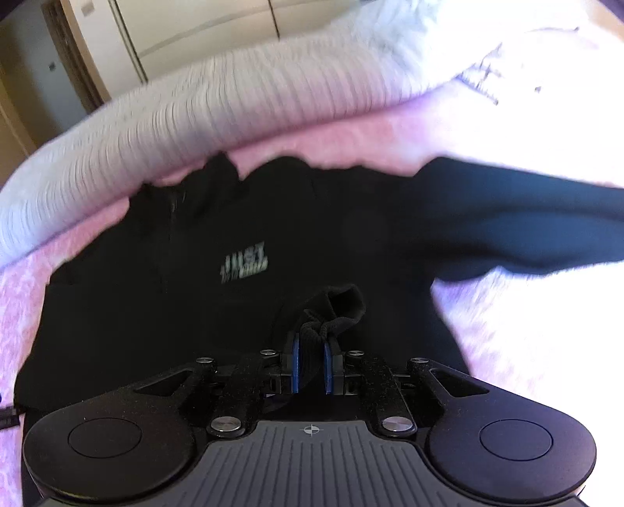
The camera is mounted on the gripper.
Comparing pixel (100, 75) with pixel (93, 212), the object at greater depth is pixel (100, 75).
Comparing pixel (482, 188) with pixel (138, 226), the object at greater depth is pixel (138, 226).
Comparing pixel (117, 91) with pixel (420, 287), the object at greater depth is pixel (117, 91).
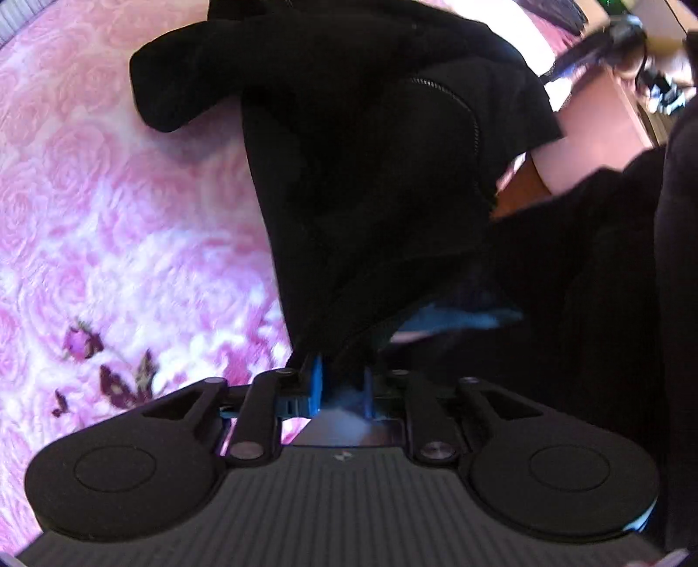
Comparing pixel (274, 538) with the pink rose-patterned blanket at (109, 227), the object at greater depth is the pink rose-patterned blanket at (109, 227).
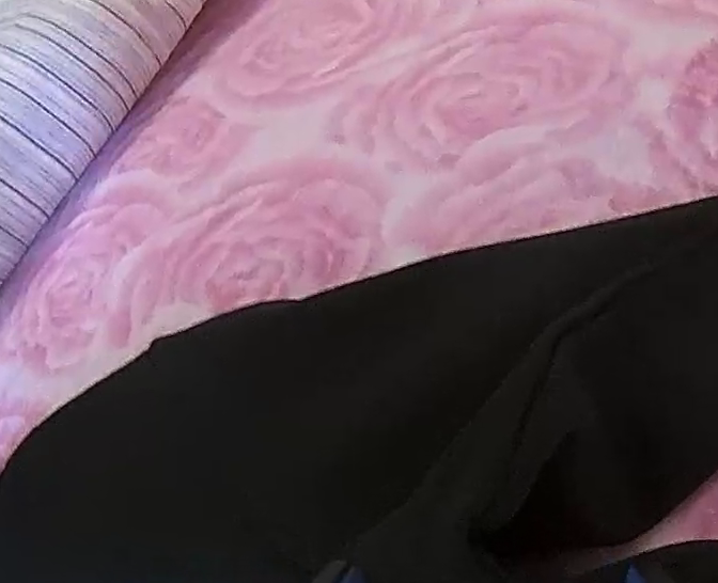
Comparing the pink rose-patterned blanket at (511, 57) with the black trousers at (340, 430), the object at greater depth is the pink rose-patterned blanket.
